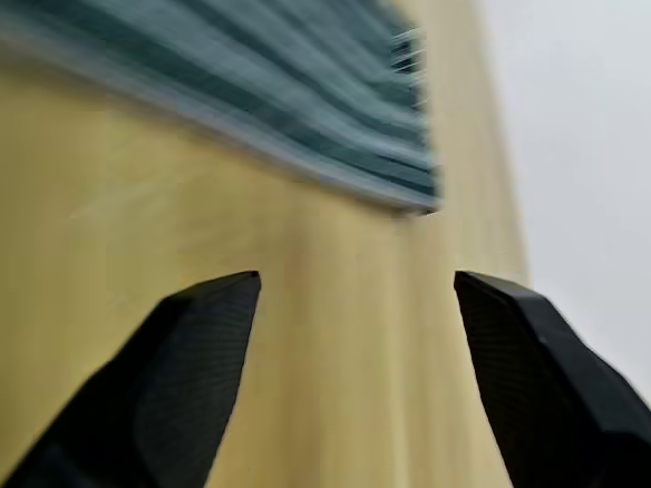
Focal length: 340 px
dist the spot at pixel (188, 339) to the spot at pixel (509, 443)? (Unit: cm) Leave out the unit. 6.8
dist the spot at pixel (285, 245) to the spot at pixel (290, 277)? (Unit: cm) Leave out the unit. 2.0
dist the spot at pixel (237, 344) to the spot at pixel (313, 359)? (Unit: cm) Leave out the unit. 12.9
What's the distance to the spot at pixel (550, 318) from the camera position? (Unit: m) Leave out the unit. 0.065
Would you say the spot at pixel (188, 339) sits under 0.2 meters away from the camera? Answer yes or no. yes
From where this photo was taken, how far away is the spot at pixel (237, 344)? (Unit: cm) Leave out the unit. 8.6
